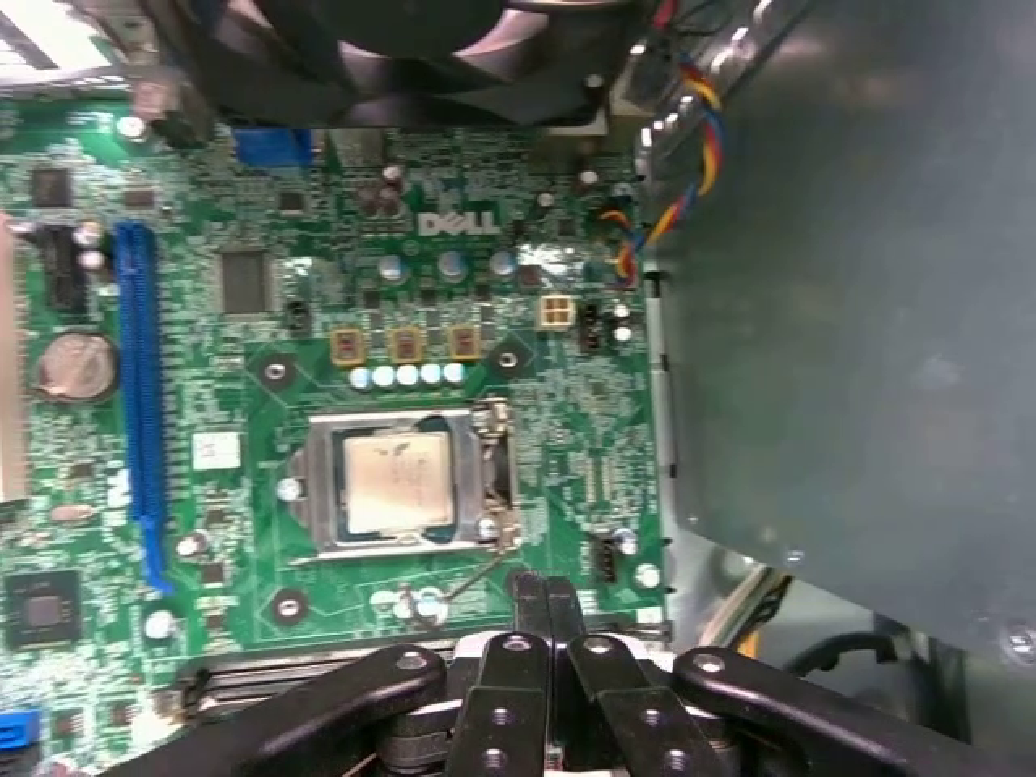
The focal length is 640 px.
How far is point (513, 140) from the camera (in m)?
0.219
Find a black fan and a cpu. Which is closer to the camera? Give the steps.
Black fan: pixel (439, 49), depth ≈ 13.1 cm
Cpu: pixel (397, 483), depth ≈ 20.5 cm
Depths: 13.1 < 20.5
Closer to the camera: black fan
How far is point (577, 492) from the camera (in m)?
0.218
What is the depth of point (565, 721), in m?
0.110
